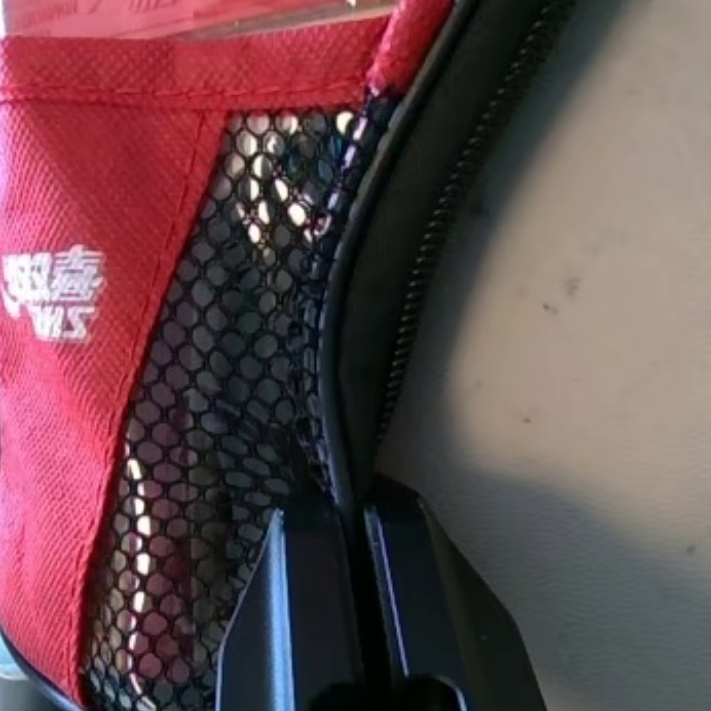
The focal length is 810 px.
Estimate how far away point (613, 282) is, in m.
0.114
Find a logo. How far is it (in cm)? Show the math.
Location: (50, 286)
Endpoints: (52, 253), (52, 342)
Apparent size = 342 − 253 = 89 px
Actual size ≈ 1.6 cm
Distance from the camera = focal length × actual size ÷ apparent size = 810 × 1.6 ÷ 89 = 14.6 cm
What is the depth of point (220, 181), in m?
0.131
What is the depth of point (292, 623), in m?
0.094
